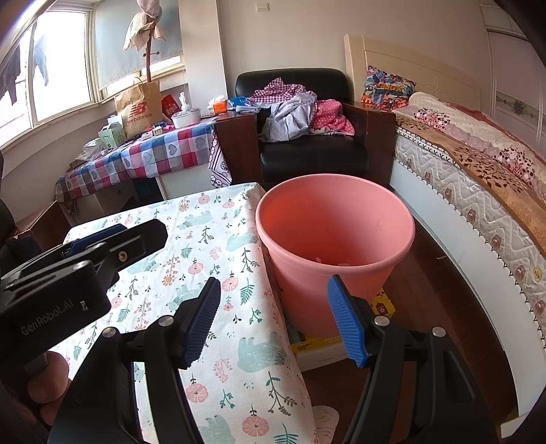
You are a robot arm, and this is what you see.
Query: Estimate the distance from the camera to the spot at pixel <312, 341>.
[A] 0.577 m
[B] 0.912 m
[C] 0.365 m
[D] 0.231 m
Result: C
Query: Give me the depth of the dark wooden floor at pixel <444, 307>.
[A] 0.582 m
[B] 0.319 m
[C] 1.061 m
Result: A
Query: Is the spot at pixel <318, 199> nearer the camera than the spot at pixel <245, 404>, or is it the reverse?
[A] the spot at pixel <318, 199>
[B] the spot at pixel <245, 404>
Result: B
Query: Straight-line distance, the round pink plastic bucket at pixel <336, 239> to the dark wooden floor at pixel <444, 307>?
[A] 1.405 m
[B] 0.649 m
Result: B
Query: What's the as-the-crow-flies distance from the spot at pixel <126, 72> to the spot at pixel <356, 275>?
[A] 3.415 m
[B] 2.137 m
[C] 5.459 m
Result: B
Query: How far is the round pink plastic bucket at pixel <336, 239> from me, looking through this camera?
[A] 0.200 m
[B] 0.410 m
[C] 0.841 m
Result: B
